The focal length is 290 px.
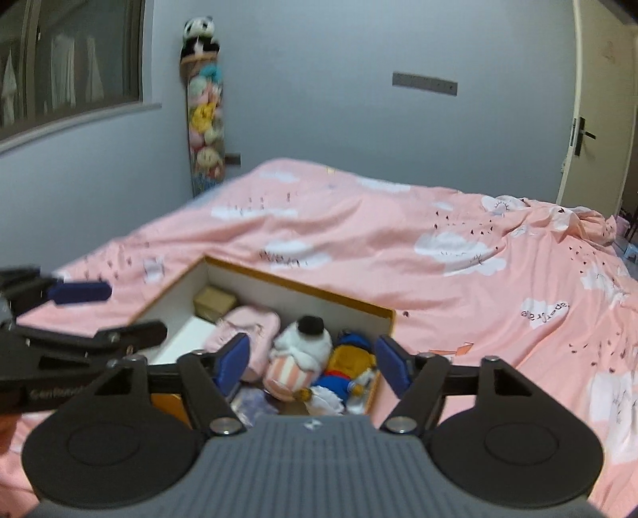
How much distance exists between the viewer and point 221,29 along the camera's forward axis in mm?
1563

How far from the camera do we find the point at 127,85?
1368mm

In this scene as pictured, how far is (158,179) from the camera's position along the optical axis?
5.748ft

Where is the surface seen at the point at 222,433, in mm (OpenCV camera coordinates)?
(-19, 34, 54)

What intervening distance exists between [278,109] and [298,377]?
1947 mm

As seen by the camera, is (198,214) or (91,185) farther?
(91,185)

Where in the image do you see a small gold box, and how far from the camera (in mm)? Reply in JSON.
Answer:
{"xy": [213, 303], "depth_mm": 433}

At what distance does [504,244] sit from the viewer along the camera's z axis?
0.694m

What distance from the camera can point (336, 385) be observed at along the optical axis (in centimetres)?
33.9

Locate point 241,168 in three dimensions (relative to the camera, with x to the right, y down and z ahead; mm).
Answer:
(-545, -765, 2145)

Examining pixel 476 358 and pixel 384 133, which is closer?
pixel 476 358

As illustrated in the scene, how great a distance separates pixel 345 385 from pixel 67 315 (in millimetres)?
453

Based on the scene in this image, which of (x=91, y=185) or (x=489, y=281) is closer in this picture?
(x=489, y=281)

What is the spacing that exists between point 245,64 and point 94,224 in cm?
144.0

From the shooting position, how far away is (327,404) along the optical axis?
318mm

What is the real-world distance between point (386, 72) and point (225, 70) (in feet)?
3.657

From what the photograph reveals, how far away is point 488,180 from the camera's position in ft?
5.532

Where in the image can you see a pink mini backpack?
(247,327)

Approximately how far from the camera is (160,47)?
1.353 meters

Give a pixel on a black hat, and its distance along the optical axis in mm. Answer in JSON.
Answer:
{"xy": [310, 324], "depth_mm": 357}
